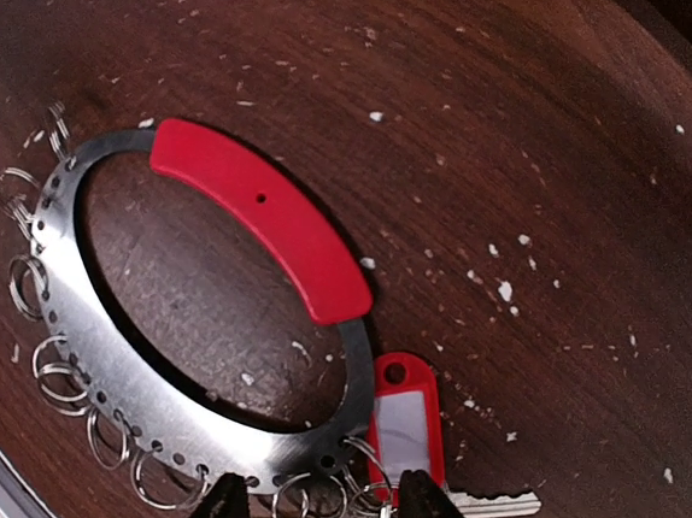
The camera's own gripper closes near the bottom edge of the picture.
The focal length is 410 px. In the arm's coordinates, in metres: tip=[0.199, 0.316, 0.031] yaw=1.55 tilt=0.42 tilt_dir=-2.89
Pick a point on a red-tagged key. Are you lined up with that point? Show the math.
Red-tagged key: at (405, 427)
Where the gripper would land: (330, 462)
Offset right in the image ~ 0.021 m
Offset up in the image ~ 0.010 m
Image right, in the arm's axes = (cos(yaw), sin(yaw)) = (cos(1.55), sin(1.55)) = (0.021, 1.000)
Image up, in the arm's axes = (-sin(yaw), cos(yaw)) = (-1.000, 0.021)
Move = offset right * image right + offset up * image up = 0.021 * (0.021, 1.000) + 0.010 * (-1.000, 0.021) = (-0.010, 0.021) m
Goal = tip + move = (0.199, 0.316) + (-0.010, 0.021) = (0.189, 0.337) m
Length of the move = sqrt((-0.010)**2 + 0.021**2) = 0.023 m
Lined up (within 0.02 m)? 0.023 >= 0.02, so no
